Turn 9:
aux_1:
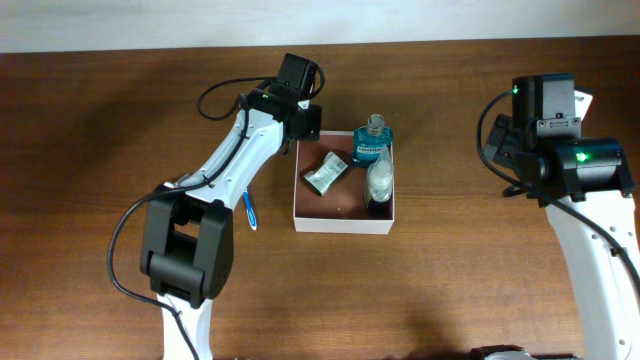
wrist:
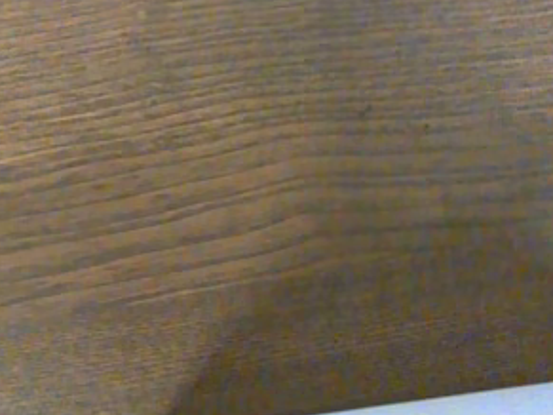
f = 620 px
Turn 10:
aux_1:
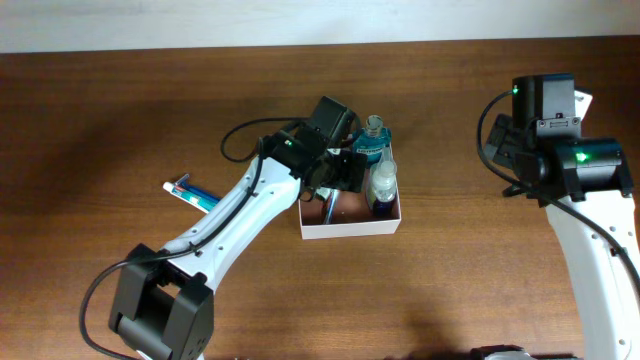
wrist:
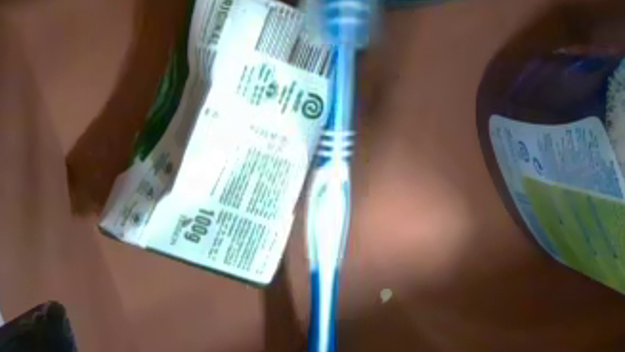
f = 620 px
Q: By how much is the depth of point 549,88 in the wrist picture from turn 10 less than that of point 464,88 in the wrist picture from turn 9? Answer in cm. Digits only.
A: 3.5
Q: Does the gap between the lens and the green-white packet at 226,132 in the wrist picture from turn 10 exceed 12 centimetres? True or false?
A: true
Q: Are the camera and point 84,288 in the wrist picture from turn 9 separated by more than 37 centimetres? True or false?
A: false
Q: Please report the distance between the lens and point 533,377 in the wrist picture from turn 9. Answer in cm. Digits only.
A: 20.4
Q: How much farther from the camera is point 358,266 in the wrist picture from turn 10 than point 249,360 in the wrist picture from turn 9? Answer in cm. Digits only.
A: 4.5
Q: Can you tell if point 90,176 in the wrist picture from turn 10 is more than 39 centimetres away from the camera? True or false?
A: false
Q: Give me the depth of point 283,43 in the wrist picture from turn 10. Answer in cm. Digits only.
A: 19.1
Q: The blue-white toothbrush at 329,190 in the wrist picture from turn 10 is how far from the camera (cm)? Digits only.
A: 20.1
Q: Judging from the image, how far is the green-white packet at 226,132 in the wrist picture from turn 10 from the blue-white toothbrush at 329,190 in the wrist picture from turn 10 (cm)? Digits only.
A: 3.7
